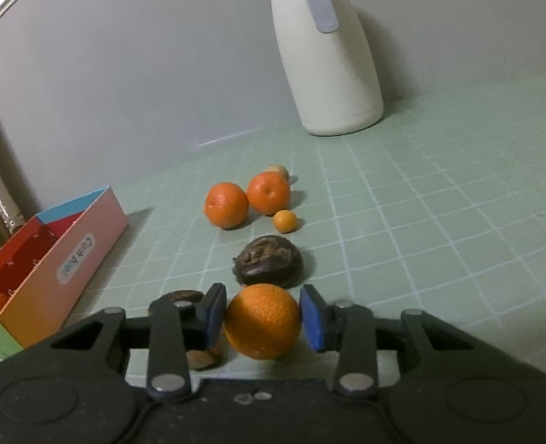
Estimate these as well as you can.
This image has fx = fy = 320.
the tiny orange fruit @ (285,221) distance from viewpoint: 26.5 centimetres
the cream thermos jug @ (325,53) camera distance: 37.2 centimetres
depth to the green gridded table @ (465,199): 23.0 centimetres
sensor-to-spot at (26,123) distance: 59.3 centimetres
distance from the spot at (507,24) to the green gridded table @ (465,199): 50.3 centimetres
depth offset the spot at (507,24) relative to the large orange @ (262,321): 27.8 centimetres
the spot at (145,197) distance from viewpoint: 48.1 centimetres
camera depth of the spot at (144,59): 51.7 centimetres
